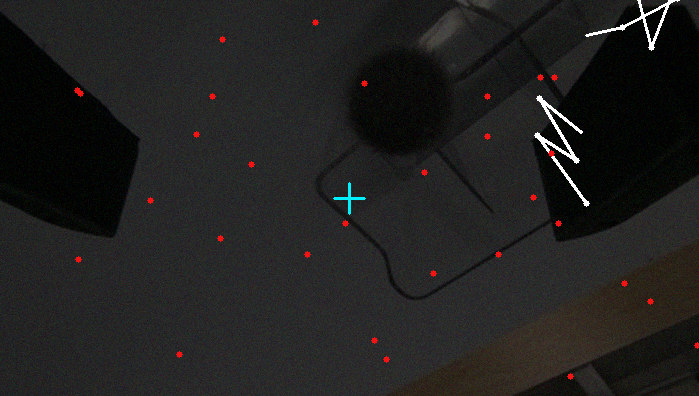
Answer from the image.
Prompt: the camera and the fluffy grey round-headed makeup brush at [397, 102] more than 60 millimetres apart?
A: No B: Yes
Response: B

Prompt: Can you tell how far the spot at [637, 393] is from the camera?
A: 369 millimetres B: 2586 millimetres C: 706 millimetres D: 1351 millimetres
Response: D

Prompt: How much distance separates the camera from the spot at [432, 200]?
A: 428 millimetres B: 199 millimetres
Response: B

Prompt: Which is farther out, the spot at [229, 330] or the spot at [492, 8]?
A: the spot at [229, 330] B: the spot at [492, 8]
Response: A

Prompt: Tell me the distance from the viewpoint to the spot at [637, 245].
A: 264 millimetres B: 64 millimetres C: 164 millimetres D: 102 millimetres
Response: A

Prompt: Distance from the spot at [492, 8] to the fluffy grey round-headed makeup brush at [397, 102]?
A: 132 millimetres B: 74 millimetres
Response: B

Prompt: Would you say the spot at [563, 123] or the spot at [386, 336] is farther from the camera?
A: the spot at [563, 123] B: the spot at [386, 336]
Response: B

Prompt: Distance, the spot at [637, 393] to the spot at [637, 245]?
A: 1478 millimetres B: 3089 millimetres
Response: A

